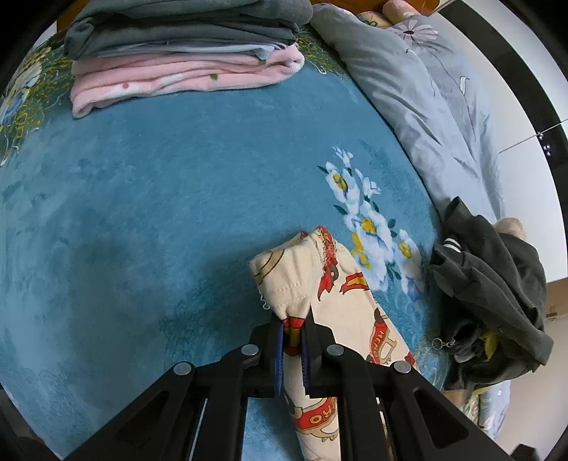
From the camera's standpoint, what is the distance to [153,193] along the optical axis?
0.498 feet

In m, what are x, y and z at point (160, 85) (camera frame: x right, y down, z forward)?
(-0.136, -0.177, 0.156)

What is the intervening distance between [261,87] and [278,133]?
88 millimetres

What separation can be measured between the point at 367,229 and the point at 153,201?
226mm

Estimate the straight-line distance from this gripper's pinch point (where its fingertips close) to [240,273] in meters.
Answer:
0.056

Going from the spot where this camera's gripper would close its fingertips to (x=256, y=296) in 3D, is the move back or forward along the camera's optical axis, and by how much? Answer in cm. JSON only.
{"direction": "forward", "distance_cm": 4.1}

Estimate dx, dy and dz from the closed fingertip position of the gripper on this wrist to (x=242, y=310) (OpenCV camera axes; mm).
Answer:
(-34, 13, 33)

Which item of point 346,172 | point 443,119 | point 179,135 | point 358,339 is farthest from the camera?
point 443,119

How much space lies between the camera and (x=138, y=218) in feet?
0.467

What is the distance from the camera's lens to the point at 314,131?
0.249m

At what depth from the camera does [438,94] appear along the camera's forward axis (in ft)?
1.012

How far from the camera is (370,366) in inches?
2.78

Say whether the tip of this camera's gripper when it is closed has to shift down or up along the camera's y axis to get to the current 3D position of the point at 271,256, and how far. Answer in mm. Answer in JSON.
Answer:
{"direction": "up", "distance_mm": 31}

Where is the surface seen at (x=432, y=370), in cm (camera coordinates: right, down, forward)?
(22.8, 19.0, 24.6)

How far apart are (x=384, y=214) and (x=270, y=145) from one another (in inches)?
6.61

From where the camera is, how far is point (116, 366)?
108mm

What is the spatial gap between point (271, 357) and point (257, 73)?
29.2 cm

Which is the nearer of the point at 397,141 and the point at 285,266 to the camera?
the point at 285,266

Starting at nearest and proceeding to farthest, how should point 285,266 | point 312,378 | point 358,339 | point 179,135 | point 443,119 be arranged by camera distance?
1. point 312,378
2. point 285,266
3. point 358,339
4. point 179,135
5. point 443,119

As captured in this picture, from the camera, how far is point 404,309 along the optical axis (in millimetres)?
242

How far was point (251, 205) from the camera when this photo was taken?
0.189 meters

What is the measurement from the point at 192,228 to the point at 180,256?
2.5cm

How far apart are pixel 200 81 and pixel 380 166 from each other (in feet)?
0.902

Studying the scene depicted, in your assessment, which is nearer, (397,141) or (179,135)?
(179,135)

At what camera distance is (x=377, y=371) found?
0.068 meters

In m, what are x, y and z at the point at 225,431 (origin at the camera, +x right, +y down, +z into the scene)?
(-0.016, 0.047, 0.041)
